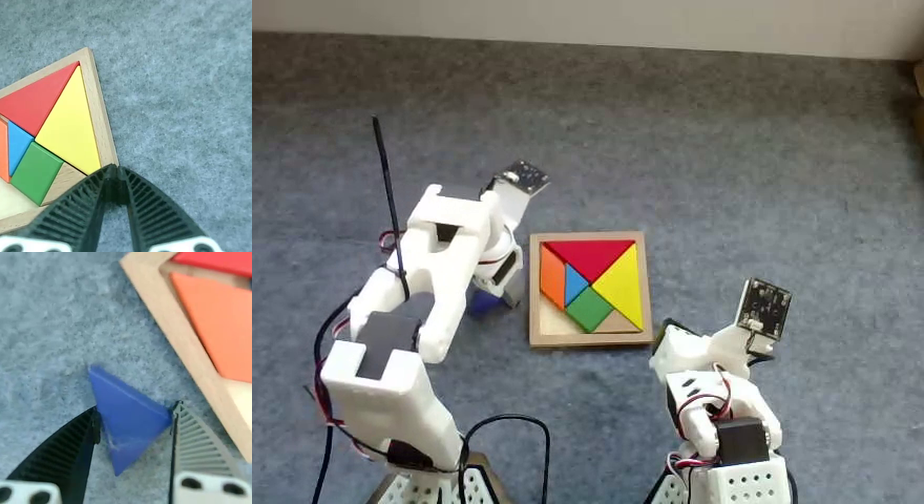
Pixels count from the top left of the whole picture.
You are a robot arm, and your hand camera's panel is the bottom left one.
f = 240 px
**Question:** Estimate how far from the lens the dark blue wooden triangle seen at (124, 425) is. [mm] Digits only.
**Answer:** 116

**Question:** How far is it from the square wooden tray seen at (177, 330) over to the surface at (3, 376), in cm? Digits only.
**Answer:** 8.0

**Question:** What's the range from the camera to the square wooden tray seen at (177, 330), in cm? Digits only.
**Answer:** 9.3

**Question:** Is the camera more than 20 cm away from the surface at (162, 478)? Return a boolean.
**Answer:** False

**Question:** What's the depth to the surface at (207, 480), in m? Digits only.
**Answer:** 0.076

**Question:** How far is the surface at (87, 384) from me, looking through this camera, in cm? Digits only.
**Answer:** 11.1

